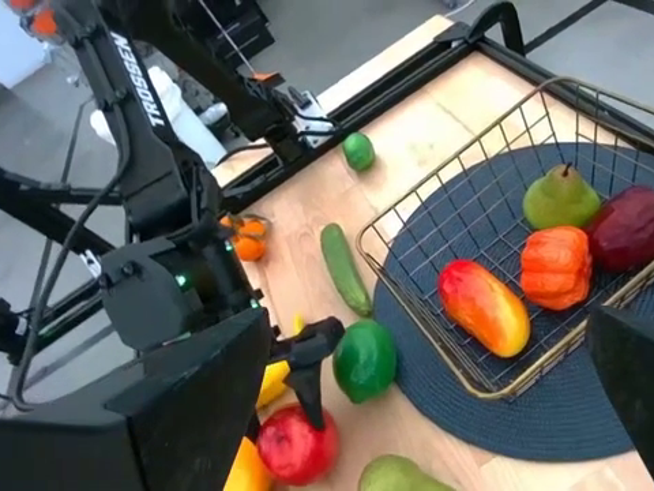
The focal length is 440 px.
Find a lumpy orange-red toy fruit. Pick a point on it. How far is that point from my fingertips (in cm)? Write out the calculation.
Where the fingertips would meet: at (427, 323), depth ≈ 10.9 cm
Lumpy orange-red toy fruit: at (556, 258), depth ≈ 39.7 cm
Ahead = object depth - fingertip depth = 39.7 - 10.9 = 28.8 cm
Right of the fingertips ≈ 14.5 cm
Down from the fingertips ≈ -0.9 cm
Distance = sqrt(ahead^2 + right^2 + down^2) = sqrt(28.8^2 + 14.5^2 + (-0.9)^2) = 32.3 cm
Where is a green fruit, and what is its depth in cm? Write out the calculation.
Location: (363, 359)
Opposite edges: (348, 327), (381, 392)
Size in the image = sqrt((381 - 348)^2 + (392 - 327)^2) = 73 px
Actual size ≈ 7.3 cm
Depth = focal length * actual size / size in the image = 440 * 7.3 / 73 = 44.0 cm
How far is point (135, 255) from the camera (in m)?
0.31
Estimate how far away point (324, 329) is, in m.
0.39
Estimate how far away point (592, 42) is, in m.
1.88
